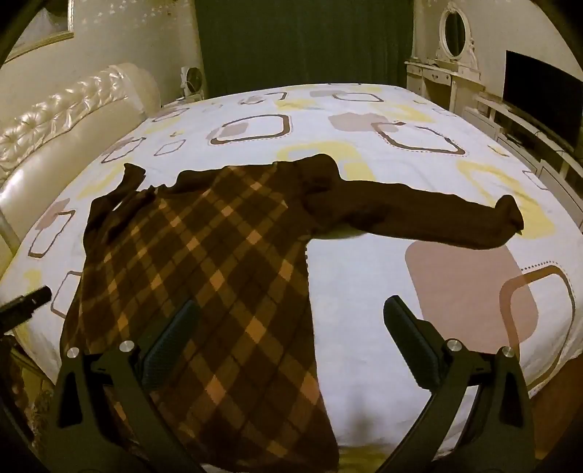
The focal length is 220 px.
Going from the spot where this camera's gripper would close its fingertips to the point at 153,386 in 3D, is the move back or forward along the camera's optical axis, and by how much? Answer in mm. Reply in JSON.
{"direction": "back", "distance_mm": 73}

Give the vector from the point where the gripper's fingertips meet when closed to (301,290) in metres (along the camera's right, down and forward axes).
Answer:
(0.011, 0.023, 0.100)

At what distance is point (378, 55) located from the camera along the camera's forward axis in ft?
5.794

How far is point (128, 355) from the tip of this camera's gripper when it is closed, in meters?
0.094

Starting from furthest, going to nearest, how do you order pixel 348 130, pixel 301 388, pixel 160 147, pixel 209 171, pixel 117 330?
pixel 160 147 → pixel 348 130 → pixel 209 171 → pixel 117 330 → pixel 301 388

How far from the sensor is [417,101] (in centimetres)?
88.4

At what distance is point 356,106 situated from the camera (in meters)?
0.764

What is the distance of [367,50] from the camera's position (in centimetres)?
174.1

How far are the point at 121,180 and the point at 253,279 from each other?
584 millimetres

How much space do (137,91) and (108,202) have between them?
1284 millimetres

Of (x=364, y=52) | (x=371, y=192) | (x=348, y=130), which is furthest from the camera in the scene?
(x=364, y=52)

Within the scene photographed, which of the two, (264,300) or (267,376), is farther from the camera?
(264,300)

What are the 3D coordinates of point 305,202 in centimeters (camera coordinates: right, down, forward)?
(2.3, -4.5, 33.3)

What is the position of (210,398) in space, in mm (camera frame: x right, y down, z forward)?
(-70, 146, 150)

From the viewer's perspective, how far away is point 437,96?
1477mm

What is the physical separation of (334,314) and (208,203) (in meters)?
0.265

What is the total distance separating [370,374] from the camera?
0.521 ft

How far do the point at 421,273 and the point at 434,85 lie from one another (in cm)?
227.6

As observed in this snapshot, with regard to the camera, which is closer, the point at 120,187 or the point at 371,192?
the point at 371,192

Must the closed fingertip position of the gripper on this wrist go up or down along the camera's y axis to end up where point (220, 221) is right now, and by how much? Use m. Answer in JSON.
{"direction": "up", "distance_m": 0.054}

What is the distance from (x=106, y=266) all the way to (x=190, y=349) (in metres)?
0.229

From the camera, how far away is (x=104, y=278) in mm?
257

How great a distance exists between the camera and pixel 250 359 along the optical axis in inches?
7.02

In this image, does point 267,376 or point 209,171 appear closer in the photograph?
point 267,376

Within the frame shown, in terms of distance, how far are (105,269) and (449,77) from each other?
7.734ft

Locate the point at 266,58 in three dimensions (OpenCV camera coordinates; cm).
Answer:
(-25.3, -191.5, 189.1)

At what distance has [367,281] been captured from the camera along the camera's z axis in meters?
0.228
